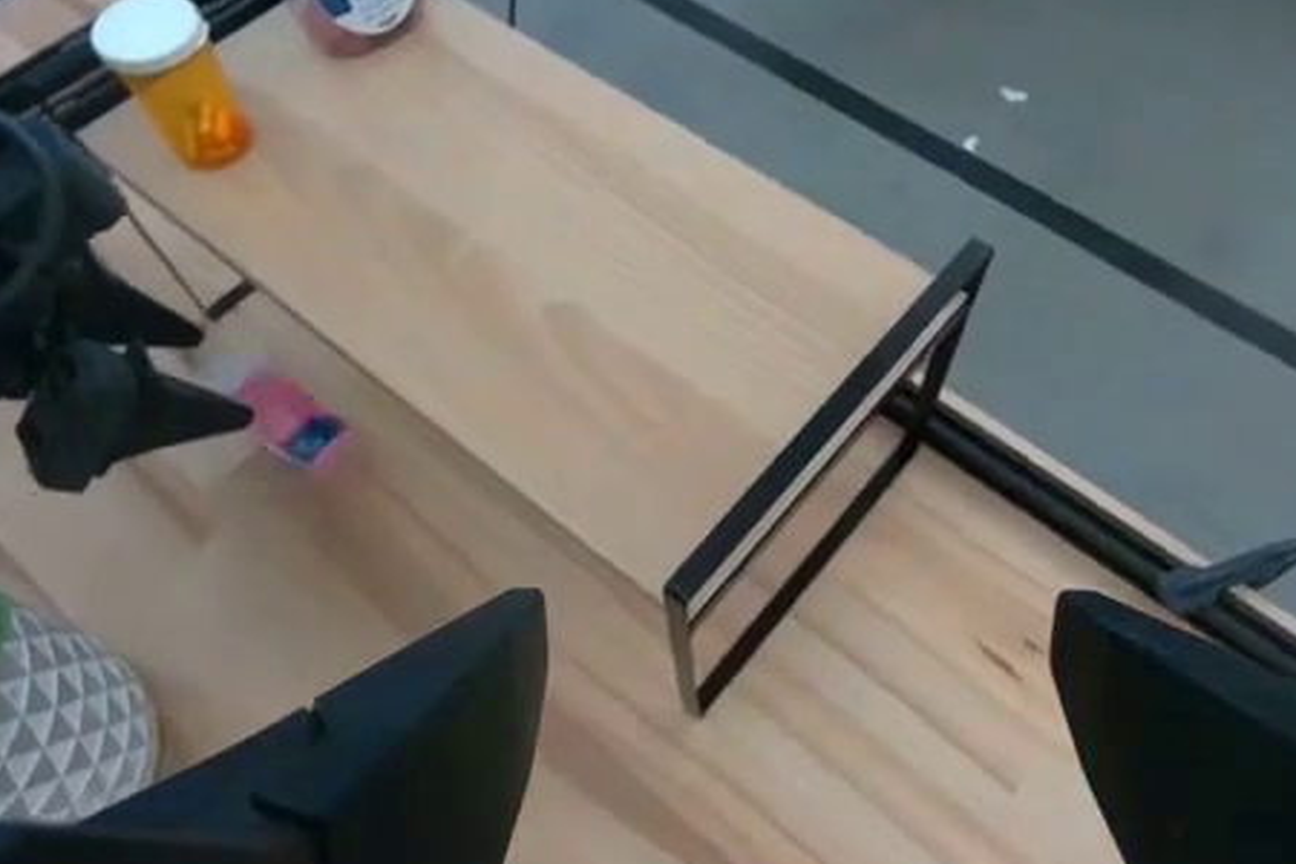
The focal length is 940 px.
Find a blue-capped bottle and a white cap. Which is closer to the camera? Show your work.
Blue-capped bottle: pixel (355, 21), depth ≈ 47.6 cm
White cap: pixel (148, 30), depth ≈ 40.7 cm
Comparison: 40.7 < 47.6
Closer: white cap
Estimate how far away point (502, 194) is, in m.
0.450
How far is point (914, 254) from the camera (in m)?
1.700
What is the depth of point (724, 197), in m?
0.450
